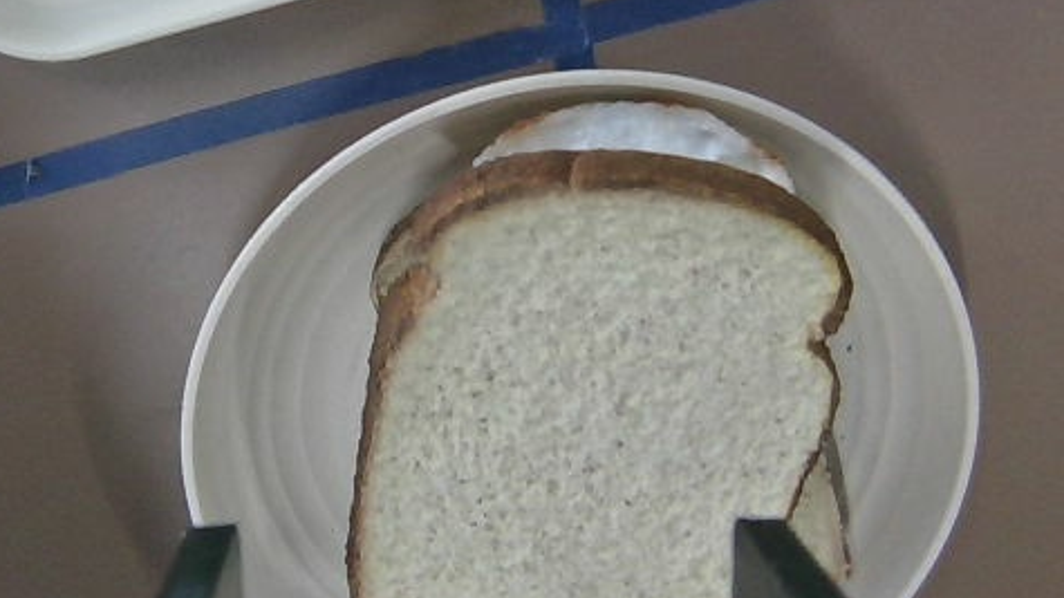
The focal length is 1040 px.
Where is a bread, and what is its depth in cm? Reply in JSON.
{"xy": [603, 384], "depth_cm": 23.3}
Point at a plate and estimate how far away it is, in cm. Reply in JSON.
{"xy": [274, 399], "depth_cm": 27.0}
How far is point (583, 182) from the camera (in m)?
0.21
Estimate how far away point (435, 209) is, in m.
0.23
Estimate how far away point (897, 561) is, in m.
0.27
